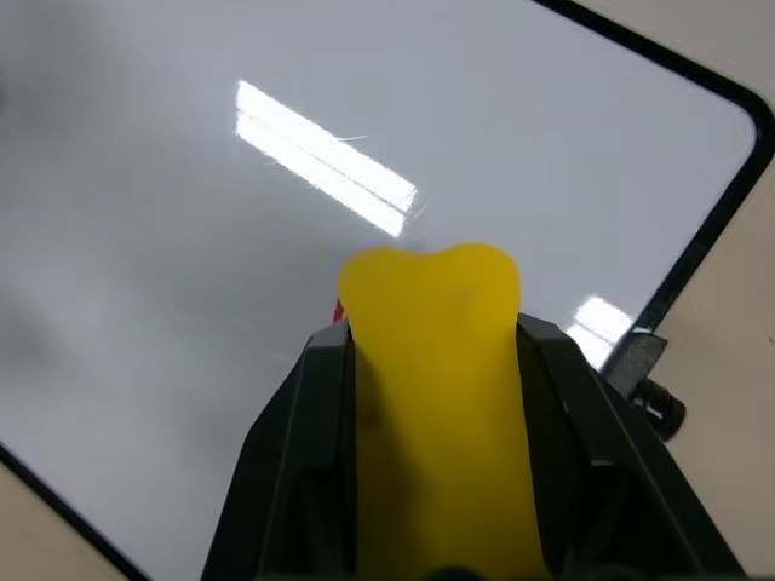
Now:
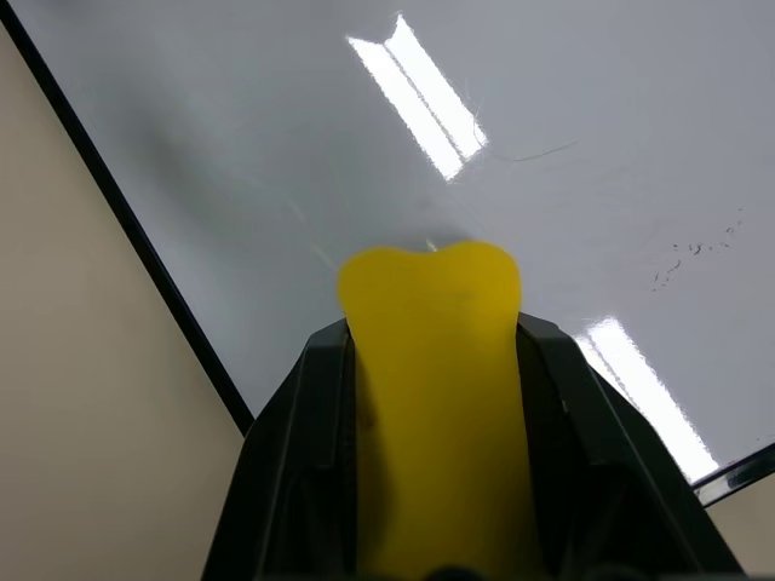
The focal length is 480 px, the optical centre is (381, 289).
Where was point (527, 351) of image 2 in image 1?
on the gripper
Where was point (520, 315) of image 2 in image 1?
on the gripper
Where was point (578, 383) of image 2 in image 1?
on the gripper
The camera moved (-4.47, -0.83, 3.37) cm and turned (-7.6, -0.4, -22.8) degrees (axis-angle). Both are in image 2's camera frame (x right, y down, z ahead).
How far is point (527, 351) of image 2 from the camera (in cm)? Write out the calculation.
In image 1: it moves with the camera, so can't triangulate
Depth by eye ≈ 8.0 cm
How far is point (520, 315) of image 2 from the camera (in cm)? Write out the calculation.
In image 1: it moves with the camera, so can't triangulate
Depth by eye ≈ 9.1 cm
